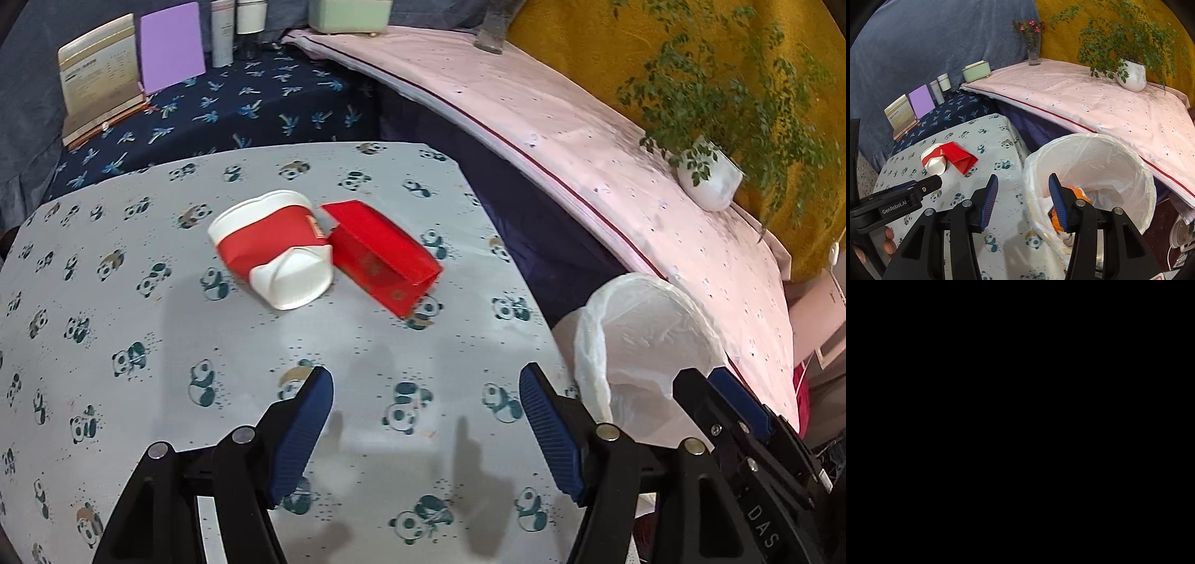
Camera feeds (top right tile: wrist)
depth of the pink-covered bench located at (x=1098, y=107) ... 334 millimetres.
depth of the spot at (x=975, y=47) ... 768 millimetres.
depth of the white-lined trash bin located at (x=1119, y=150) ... 235 millimetres.
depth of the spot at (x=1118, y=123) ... 269 millimetres.
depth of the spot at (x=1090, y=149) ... 287 millimetres.
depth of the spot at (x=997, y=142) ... 340 millimetres.
